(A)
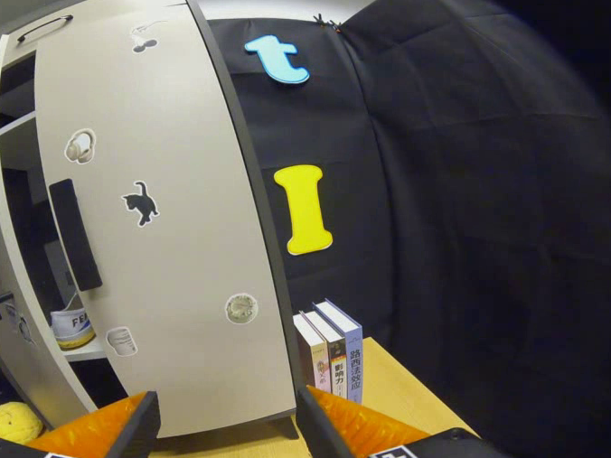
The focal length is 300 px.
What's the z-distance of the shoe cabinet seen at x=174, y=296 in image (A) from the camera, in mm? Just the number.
306
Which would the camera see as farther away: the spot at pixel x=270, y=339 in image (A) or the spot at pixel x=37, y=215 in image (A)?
spot at pixel x=37, y=215 in image (A)
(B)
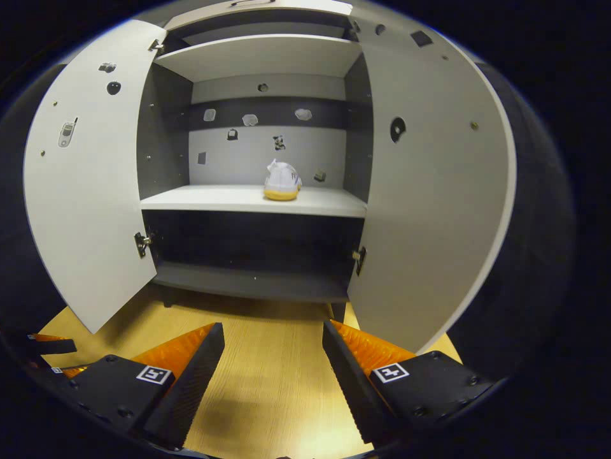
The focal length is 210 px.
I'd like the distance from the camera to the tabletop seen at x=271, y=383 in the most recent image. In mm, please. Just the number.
284
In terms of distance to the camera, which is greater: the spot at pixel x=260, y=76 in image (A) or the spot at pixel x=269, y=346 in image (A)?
spot at pixel x=260, y=76 in image (A)
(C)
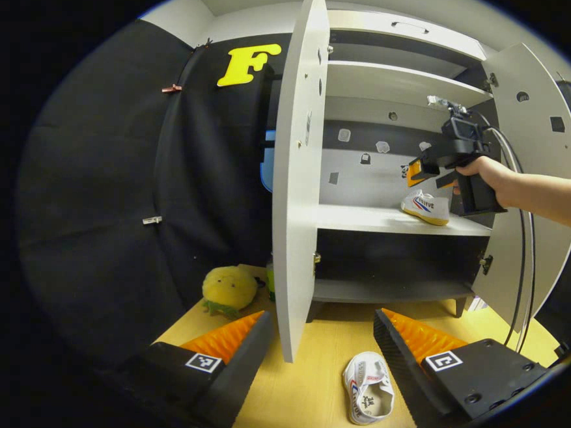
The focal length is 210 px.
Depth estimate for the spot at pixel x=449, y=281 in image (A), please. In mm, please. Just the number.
885
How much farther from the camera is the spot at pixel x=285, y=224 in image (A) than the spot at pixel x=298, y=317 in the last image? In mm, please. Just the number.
595
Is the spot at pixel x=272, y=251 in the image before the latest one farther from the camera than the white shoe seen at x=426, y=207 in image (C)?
yes
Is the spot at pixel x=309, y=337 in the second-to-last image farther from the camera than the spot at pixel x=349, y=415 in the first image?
yes
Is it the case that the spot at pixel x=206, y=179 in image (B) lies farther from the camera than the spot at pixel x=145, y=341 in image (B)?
yes
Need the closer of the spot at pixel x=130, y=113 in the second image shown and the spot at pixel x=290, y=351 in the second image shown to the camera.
spot at pixel x=130, y=113 in the second image shown
